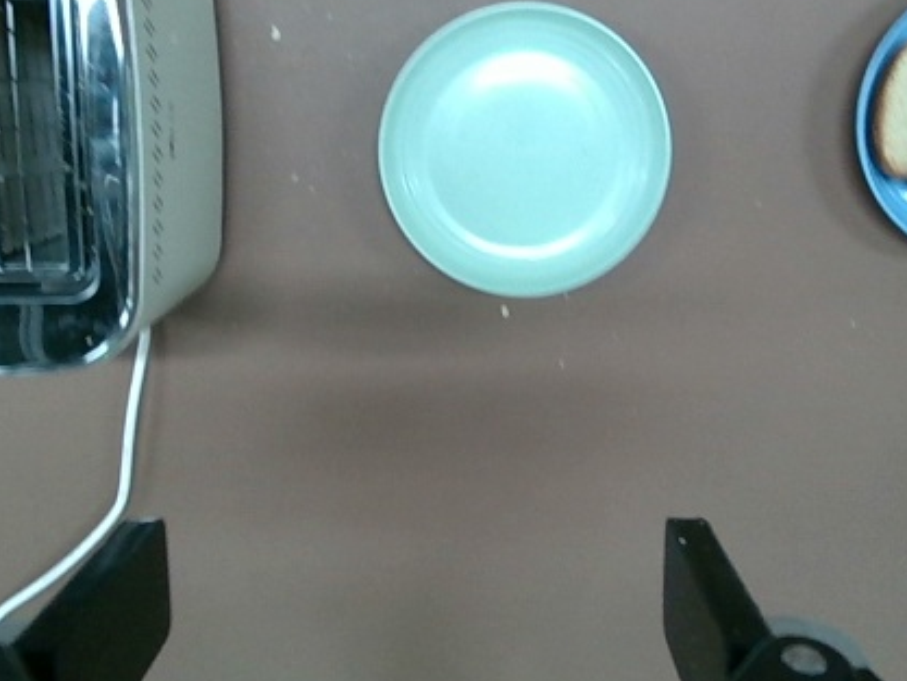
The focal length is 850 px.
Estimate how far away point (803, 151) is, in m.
0.60
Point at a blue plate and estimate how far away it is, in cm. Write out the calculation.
Position in the image: (525, 144)
Opposite edges: (379, 149), (671, 149)
Apparent size = 671 - 379 = 292 px
Real size ~ 19.9 cm
Distance = focal length * real size / apparent size = 850 * 19.9 / 292 = 57.9 cm
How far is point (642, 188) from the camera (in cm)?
58.3
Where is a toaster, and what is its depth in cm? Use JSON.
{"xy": [70, 11], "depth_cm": 39.7}
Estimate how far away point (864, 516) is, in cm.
64.5
